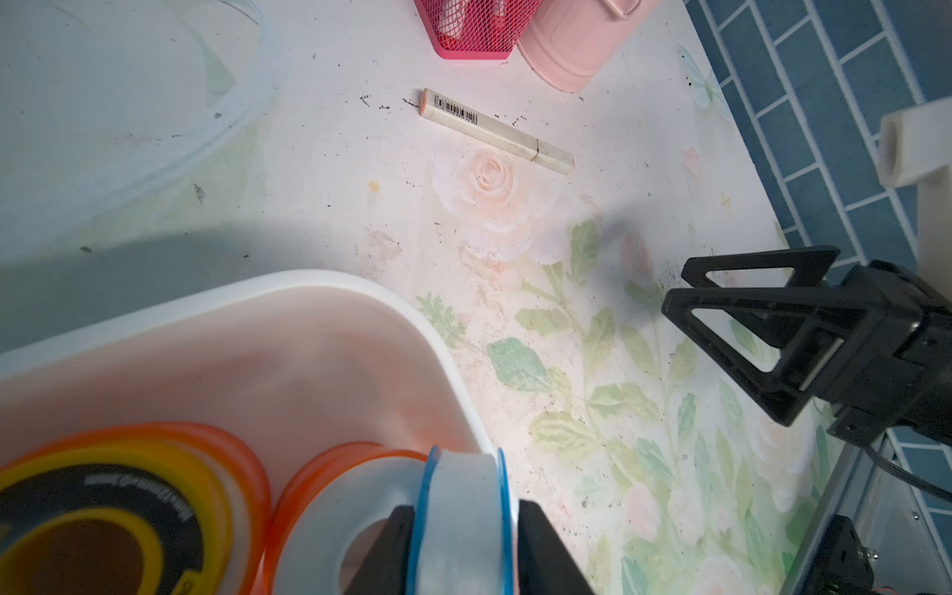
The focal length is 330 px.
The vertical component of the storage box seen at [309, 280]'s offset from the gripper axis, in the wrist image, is 4.8cm up.
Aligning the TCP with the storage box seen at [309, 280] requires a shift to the left.
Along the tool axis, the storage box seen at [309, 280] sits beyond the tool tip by 4.2cm.
